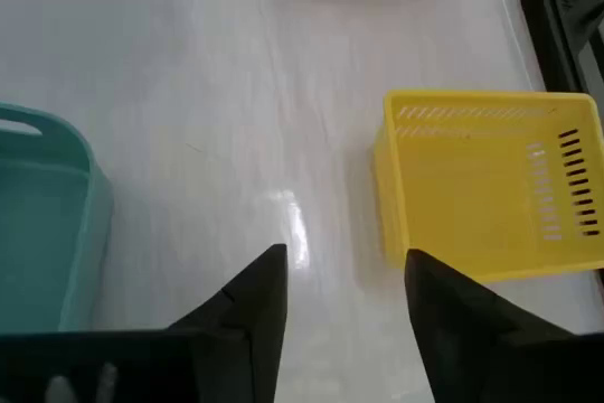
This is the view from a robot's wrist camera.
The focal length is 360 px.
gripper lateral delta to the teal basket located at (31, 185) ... left 18 cm
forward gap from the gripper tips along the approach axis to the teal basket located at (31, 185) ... 11 cm
